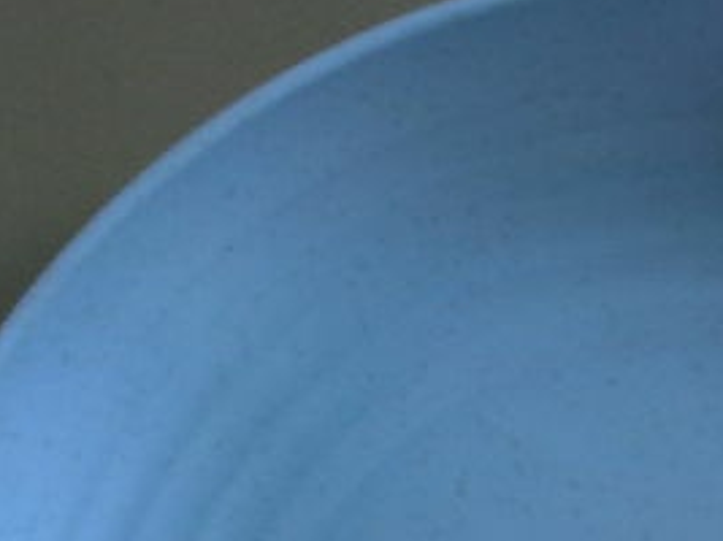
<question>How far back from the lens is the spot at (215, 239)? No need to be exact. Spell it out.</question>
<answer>seventeen centimetres</answer>
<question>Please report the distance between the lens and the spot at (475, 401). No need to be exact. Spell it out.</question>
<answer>eighteen centimetres</answer>
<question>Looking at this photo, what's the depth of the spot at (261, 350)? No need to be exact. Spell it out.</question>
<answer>eighteen centimetres</answer>
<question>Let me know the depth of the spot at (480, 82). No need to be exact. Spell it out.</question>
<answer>seventeen centimetres</answer>
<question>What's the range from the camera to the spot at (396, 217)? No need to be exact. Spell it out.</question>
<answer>eighteen centimetres</answer>
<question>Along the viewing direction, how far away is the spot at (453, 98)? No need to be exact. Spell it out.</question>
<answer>seventeen centimetres</answer>
